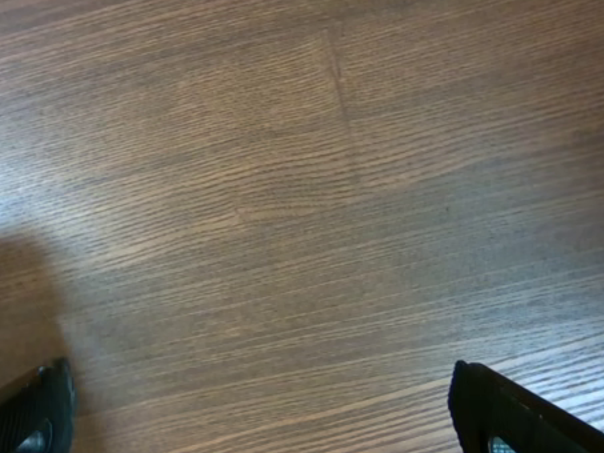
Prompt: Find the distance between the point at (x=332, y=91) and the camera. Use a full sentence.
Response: The distance from the camera to the point at (x=332, y=91) is 25.9 cm.

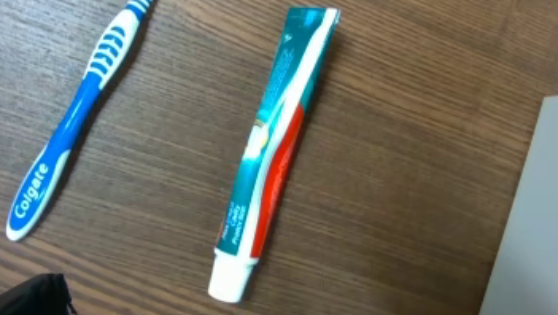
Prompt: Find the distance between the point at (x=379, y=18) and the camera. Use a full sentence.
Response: The distance from the camera to the point at (x=379, y=18) is 26.1 cm.

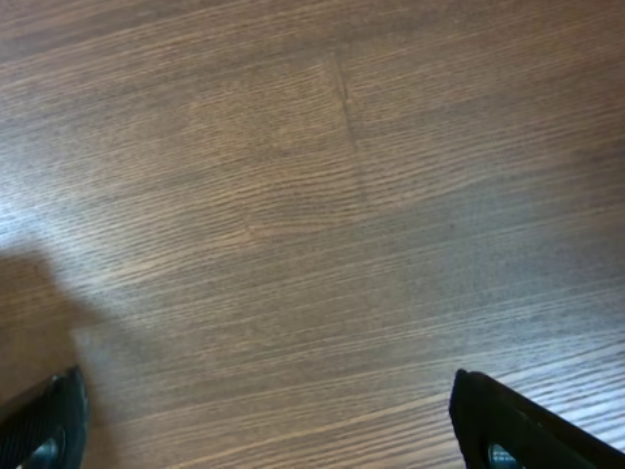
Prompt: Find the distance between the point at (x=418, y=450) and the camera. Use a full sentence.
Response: The distance from the camera to the point at (x=418, y=450) is 26.9 cm.

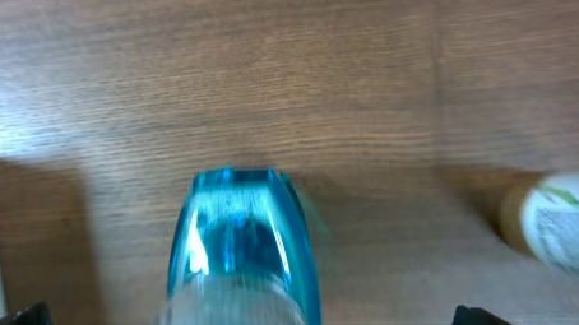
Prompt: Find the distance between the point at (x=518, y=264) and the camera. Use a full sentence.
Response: The distance from the camera to the point at (x=518, y=264) is 22.8 cm.

